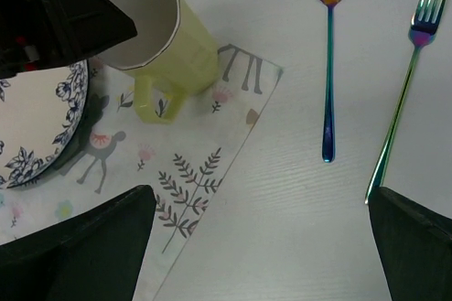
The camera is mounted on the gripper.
Prompt: Would a sideways shift to the camera's left take the gripper toward or away from the pale yellow-green mug?
Response: toward

Prompt: Which way should the gripper move sideways to back away from the pale yellow-green mug, left or right, from the camera's view?
Response: right

